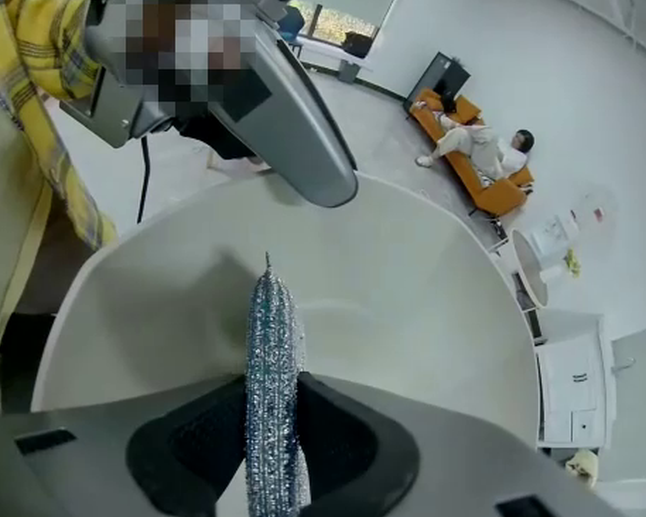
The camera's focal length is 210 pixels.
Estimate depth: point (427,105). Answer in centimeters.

roughly 244.0 cm

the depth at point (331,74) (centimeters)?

roughly 260.8 cm

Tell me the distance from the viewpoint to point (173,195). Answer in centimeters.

roughly 96.2 cm

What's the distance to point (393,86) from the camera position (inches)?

roughly 111.8 in

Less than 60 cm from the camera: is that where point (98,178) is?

no

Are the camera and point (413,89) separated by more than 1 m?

yes

